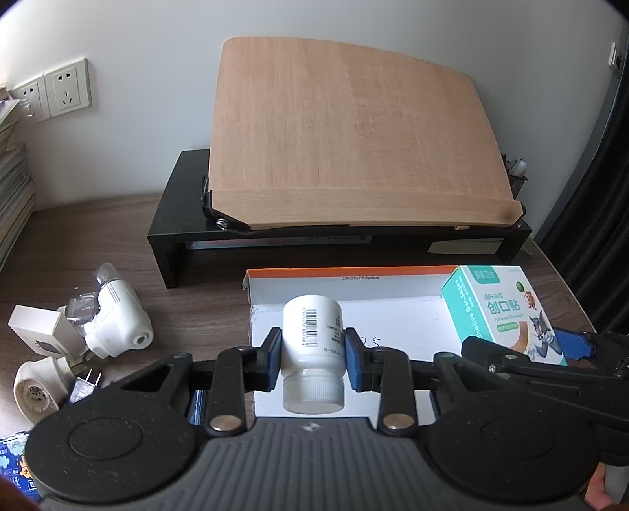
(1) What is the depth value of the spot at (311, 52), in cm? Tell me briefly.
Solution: Depth: 30.0 cm.
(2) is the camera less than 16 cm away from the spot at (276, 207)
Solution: no
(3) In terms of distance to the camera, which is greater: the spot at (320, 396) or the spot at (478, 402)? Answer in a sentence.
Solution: The spot at (320, 396) is more distant.
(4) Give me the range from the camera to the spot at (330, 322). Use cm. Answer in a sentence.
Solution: It's 13.6 cm away.
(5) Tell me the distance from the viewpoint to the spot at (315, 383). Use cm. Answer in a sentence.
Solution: The depth is 11.9 cm.
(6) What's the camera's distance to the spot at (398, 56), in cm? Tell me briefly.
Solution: Estimated at 32.9 cm.
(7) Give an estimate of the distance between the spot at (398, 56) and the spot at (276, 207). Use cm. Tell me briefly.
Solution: About 30.7 cm apart.
